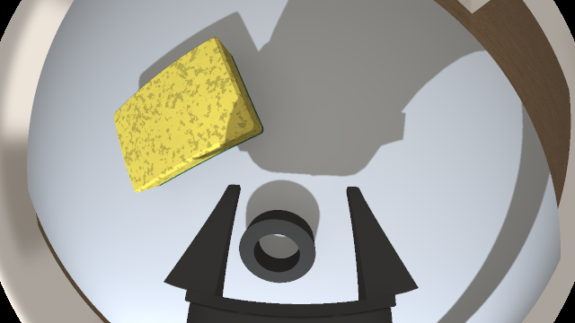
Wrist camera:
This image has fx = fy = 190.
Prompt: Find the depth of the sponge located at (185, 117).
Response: The camera is 0.105 m from the sponge located at (185, 117).

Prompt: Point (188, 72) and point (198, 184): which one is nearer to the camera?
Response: Point (188, 72), by the look of it.

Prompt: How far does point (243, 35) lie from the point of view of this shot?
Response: Roughly 0.129 m from the viewpoint.

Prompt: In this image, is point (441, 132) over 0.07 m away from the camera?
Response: yes

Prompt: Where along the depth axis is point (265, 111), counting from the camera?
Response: The camera is 0.133 m from point (265, 111).

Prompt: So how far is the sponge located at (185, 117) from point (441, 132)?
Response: roughly 0.191 m

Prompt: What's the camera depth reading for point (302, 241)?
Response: About 0.120 m from the camera.

